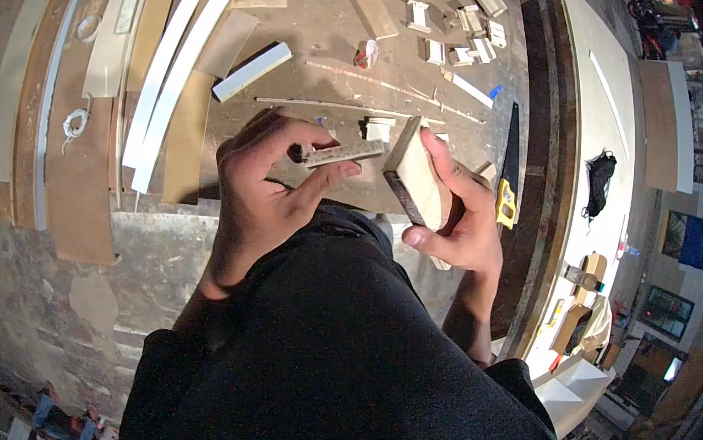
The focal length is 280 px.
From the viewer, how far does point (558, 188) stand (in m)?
1.060

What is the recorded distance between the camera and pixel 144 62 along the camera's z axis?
16.91 inches

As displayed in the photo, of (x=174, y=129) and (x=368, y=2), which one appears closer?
(x=174, y=129)

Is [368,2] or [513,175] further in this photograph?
[513,175]

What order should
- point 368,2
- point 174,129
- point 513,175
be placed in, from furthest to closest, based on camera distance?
point 513,175 → point 368,2 → point 174,129

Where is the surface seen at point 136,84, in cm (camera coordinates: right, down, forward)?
(-46.8, -29.8, 43.8)

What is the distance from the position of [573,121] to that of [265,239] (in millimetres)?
1377

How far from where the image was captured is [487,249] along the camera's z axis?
0.258 metres

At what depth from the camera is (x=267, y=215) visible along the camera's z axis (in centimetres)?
20.0

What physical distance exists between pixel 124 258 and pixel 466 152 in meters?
1.493

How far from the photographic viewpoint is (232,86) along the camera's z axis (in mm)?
530

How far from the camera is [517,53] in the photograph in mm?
720

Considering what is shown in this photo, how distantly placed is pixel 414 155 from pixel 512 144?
74.5 cm

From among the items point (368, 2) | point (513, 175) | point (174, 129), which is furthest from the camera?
point (513, 175)

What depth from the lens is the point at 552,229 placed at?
3.525 feet

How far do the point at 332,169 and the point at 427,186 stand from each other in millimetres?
83

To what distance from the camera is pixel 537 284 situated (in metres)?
1.131

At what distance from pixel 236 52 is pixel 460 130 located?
60.1 centimetres

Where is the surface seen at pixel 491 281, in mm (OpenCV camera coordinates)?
(159, 70, 287)

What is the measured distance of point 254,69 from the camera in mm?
532

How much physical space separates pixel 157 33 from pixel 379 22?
53.9 centimetres

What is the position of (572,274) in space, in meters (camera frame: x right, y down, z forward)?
(1.125, 0.287, 1.090)
